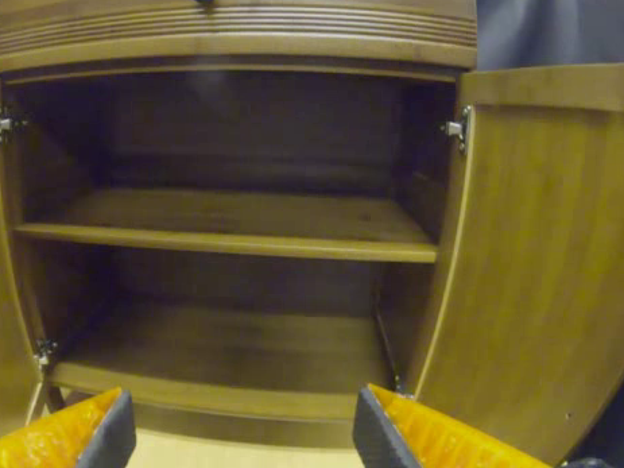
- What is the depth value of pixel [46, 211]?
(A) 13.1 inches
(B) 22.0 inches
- B
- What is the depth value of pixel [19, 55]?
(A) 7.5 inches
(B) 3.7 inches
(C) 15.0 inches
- C
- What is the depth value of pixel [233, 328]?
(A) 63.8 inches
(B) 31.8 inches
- B
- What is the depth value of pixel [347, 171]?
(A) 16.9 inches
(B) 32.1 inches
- B
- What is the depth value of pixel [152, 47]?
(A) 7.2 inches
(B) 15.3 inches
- B
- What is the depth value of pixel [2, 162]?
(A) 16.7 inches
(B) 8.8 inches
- A
